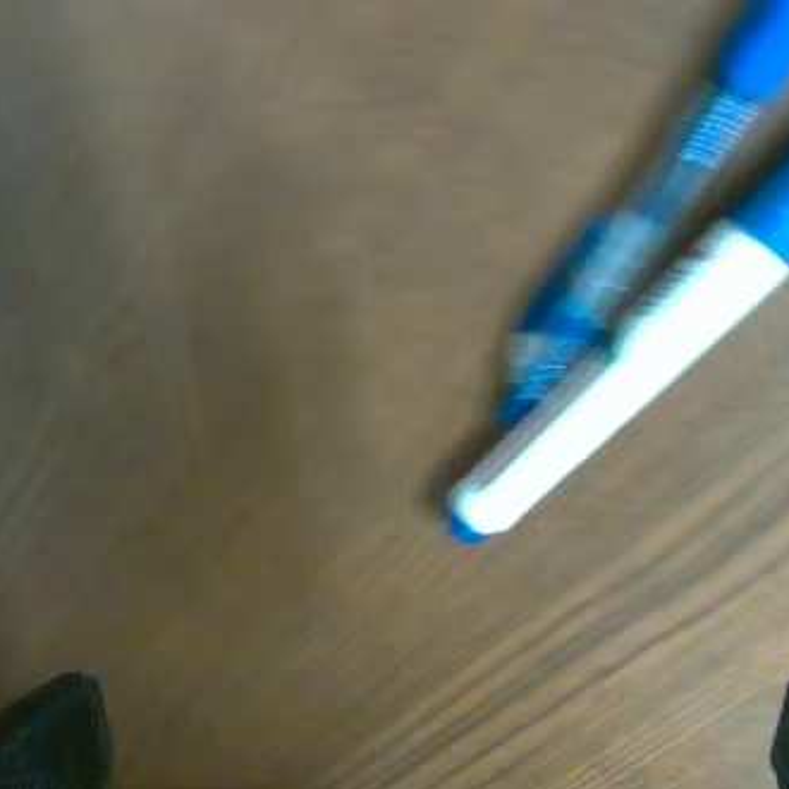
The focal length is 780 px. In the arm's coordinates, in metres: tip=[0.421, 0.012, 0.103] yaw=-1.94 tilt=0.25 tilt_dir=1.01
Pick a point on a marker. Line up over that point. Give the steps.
Marker: pixel (716, 285)
Where the gripper would land: (548, 426)
Gap right in the image ≈ 0.033 m
Gap up in the image ≈ 0.035 m
Image right, in the arm's axes = (cos(yaw), sin(yaw)) = (cos(-1.94), sin(-1.94)) = (-0.361, -0.933)
Image up, in the arm's axes = (-sin(yaw), cos(yaw)) = (0.933, -0.361)
Move = gap right × image right + gap up × image up = 0.033 × (-0.361, -0.933) + 0.035 × (0.933, -0.361) = (0.021, -0.043) m
Target = tip + move = (0.421, 0.012) + (0.021, -0.043) = (0.442, -0.031) m
Distance to move = √(0.021² + (-0.043)²) = 0.048 m
Lined up before the move (within 0.02 m)? 0.048 ≥ 0.02, so no
